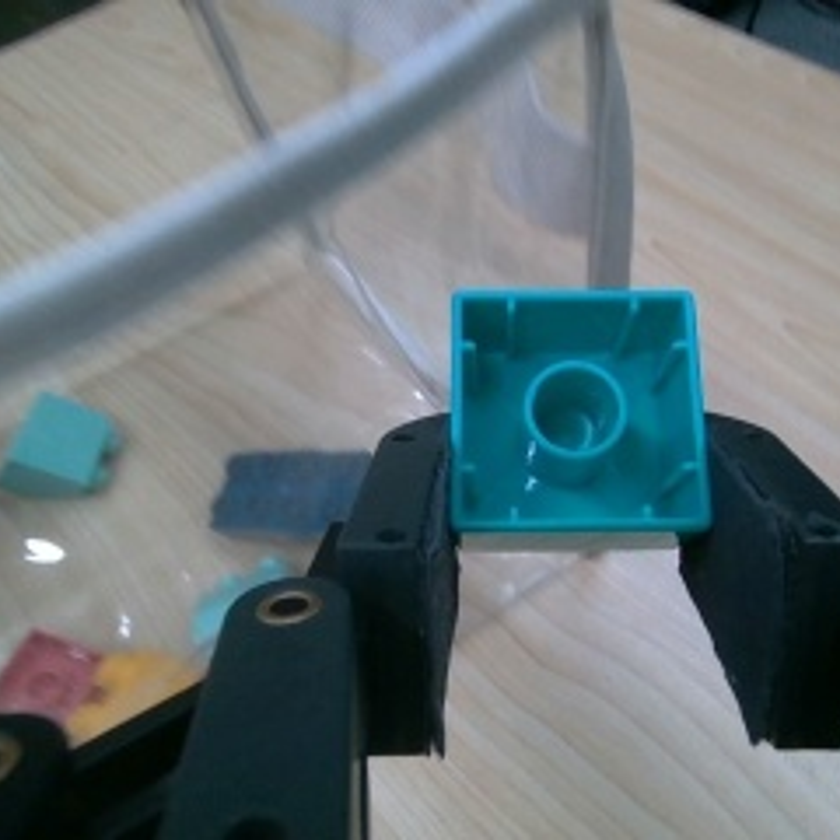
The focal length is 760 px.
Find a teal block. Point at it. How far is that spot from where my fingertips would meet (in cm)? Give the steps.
Where the fingertips would meet: pixel (566, 465), depth ~ 11.2 cm
Teal block: pixel (68, 442), depth ~ 29.5 cm
Ahead = object depth - fingertip depth = 29.5 - 11.2 = 18.3 cm
Right of the fingertips ~ -17.9 cm
Down from the fingertips ~ 0.2 cm
Straight-line distance = sqrt(ahead**2 + right**2 + down**2) = sqrt(18.3**2 + (-17.9)**2 + 0.2**2) = 25.6 cm
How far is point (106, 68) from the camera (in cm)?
47.7
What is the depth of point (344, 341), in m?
0.34
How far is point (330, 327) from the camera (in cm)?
34.9
